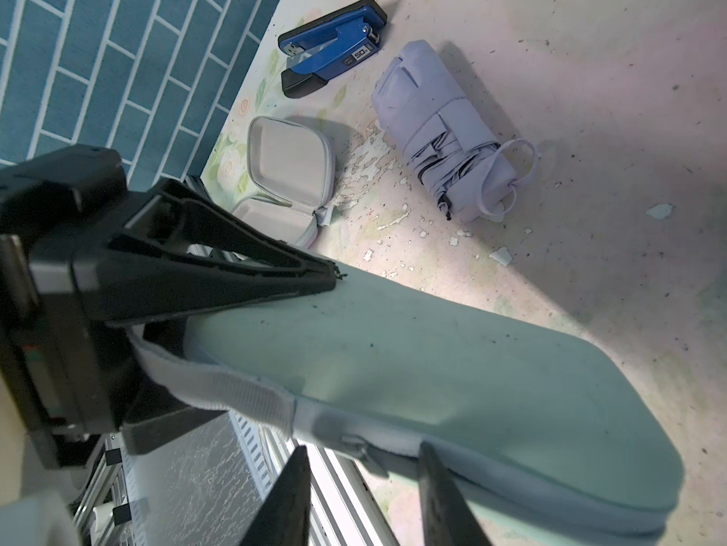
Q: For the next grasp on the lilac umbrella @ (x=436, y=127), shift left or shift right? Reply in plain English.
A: To reach the lilac umbrella @ (x=436, y=127), the hand has to go right.
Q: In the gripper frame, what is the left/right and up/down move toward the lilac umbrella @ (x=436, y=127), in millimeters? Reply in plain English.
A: Aligning the claw with the lilac umbrella @ (x=436, y=127) in the tool frame takes 65 millimeters to the right and 71 millimeters up.
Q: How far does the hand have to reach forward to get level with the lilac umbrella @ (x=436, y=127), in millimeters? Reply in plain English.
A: Ignoring sideways offset, the lilac umbrella @ (x=436, y=127) is ahead of the fingertips along the tool axis by 222 millimeters.
